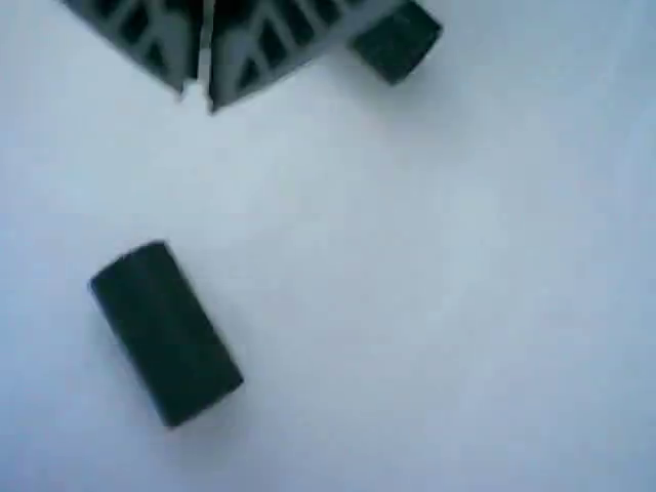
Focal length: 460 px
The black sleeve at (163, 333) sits 0.219 m from the camera.
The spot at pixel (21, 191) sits 0.244 m from the camera.
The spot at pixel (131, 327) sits 0.220 m from the camera.
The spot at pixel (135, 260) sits 0.220 m from the camera.
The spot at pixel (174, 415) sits 0.223 m from the camera.
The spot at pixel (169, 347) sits 0.220 m from the camera.
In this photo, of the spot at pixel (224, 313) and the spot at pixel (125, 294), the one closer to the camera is the spot at pixel (125, 294).
